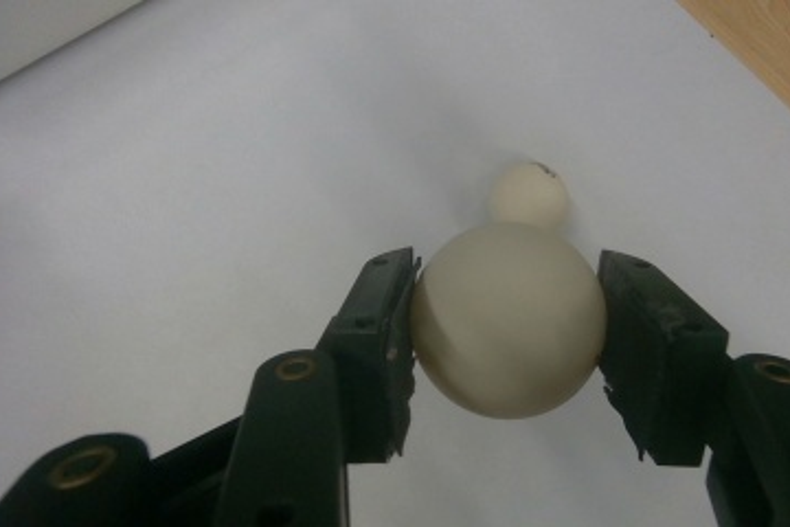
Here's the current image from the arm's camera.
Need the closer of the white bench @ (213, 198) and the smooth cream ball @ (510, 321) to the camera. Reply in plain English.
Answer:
Of the white bench @ (213, 198) and the smooth cream ball @ (510, 321), nearest the camera position is the smooth cream ball.
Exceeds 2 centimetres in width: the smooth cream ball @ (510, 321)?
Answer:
Yep.
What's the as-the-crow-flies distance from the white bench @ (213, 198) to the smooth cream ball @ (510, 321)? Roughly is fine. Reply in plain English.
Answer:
The direct distance between the white bench @ (213, 198) and the smooth cream ball @ (510, 321) works out to 8 inches.
